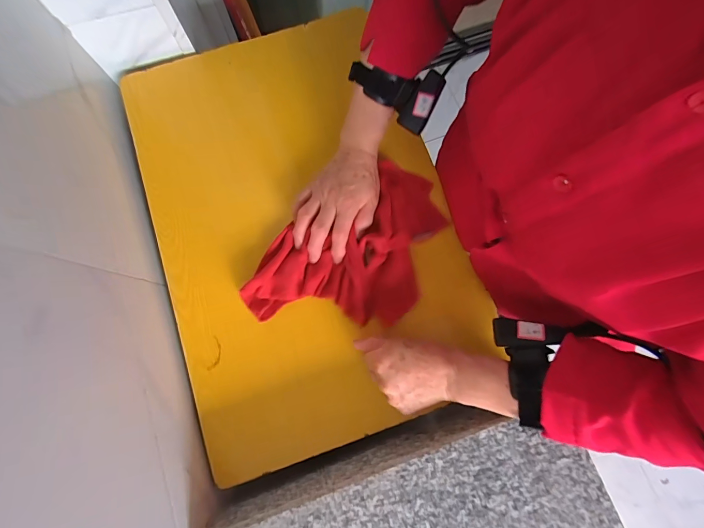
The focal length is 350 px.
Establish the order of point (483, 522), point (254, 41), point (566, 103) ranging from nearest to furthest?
point (566, 103), point (483, 522), point (254, 41)

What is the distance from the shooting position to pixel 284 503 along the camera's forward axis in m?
0.372

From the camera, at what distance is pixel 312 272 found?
0.462 meters

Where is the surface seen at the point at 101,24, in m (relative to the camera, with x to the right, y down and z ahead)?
(-0.341, -0.326, 0.463)

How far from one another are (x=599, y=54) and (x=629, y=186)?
0.243 feet

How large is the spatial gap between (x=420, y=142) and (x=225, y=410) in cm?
43.4

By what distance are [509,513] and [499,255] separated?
10.01 inches

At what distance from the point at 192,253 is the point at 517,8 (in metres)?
0.445

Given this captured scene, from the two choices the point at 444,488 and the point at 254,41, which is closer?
the point at 444,488

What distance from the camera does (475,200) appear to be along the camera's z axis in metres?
0.377

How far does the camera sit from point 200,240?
0.497 meters

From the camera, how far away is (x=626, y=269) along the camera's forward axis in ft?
0.724

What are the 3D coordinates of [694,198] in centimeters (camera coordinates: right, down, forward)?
(17.0, -3.3, 17.6)

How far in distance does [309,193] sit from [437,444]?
327 mm

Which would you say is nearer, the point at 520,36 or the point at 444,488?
the point at 520,36

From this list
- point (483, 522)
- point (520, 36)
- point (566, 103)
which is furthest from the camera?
point (483, 522)

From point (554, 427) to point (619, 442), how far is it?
0.151 ft

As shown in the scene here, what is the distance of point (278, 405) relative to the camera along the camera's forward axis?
0.439 metres

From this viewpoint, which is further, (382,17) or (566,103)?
(382,17)

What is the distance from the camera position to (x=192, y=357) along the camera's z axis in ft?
1.470

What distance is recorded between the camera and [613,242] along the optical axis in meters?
0.221

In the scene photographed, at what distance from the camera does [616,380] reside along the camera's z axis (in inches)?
11.83

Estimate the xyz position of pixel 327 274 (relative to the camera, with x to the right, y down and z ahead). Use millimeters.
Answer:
(-33, 13, 463)
